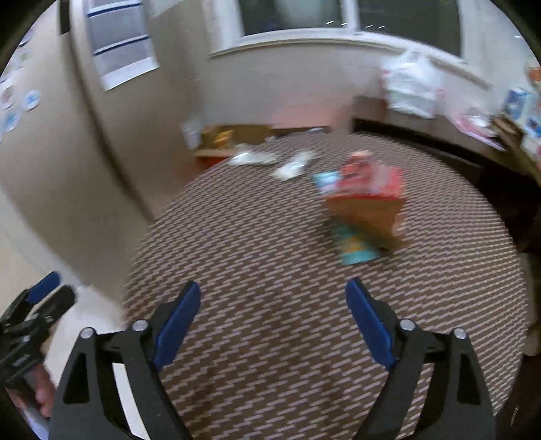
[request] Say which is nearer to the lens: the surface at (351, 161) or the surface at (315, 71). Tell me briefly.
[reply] The surface at (351, 161), I think.
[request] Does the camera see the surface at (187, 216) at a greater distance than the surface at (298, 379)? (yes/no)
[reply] Yes
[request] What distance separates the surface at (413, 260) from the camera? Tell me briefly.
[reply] Estimated at 7.6 inches.
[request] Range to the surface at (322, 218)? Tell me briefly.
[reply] Roughly 9.9 inches.
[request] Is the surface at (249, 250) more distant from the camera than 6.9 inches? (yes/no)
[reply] Yes
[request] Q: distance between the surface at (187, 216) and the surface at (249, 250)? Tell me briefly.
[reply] Somewhere around 4.7 inches.
